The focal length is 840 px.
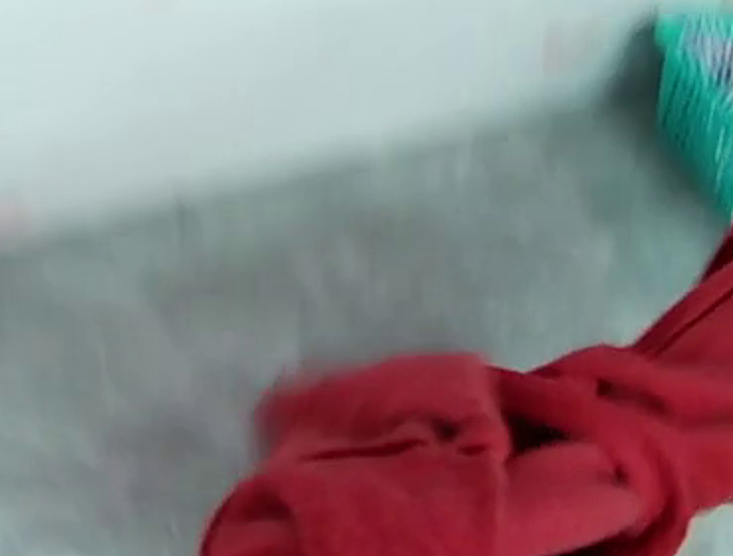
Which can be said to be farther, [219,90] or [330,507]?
[219,90]

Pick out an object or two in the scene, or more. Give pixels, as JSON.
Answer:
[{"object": "cloth", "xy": [513, 485]}]

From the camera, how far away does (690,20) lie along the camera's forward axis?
71.3 cm

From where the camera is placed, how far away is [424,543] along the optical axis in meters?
0.081

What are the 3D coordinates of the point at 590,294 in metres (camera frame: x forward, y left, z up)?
(0.616, -0.169, -0.014)

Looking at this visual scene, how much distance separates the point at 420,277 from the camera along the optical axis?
0.598 m

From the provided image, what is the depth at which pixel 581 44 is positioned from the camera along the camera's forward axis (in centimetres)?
69.7

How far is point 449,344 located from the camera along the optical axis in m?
0.566

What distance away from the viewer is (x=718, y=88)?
68.4 cm

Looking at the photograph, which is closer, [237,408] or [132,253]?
[237,408]

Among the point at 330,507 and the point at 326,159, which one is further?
the point at 326,159

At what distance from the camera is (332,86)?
596mm

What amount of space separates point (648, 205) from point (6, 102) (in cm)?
51.7

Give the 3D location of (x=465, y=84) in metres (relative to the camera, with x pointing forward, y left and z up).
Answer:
(0.667, -0.081, 0.157)

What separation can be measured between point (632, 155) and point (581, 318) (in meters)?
0.209

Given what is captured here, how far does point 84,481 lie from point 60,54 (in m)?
0.250

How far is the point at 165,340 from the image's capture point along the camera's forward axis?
527mm

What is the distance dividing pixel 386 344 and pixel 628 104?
1.286 feet
